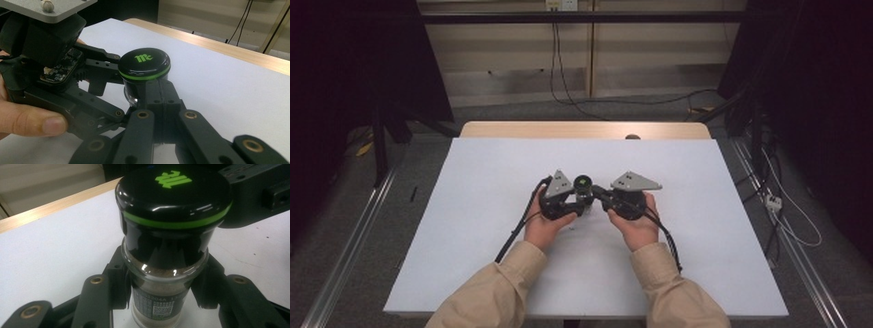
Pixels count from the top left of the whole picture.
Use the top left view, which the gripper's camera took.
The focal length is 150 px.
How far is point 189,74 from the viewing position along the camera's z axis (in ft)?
0.894

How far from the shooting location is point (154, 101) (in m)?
0.092

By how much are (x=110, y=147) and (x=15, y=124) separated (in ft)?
0.199

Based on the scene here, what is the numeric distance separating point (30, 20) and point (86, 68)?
6.9cm

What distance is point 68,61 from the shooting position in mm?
111

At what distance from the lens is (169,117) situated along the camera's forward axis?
0.091m

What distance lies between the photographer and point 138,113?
8.3 cm

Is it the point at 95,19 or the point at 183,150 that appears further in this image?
the point at 95,19

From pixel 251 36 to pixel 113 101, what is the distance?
1381 mm

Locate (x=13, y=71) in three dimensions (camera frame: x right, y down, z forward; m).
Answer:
(-0.078, -0.006, 0.088)

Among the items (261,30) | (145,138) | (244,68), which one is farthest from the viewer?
(261,30)

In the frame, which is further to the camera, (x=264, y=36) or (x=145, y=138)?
(x=264, y=36)

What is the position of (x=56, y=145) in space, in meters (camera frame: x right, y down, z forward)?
(-0.105, 0.077, 0.176)

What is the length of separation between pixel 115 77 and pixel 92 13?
0.791 metres

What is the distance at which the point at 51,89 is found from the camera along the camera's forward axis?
9.2 centimetres

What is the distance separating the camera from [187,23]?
1439 mm

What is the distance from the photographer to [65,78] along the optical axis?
3.86 inches
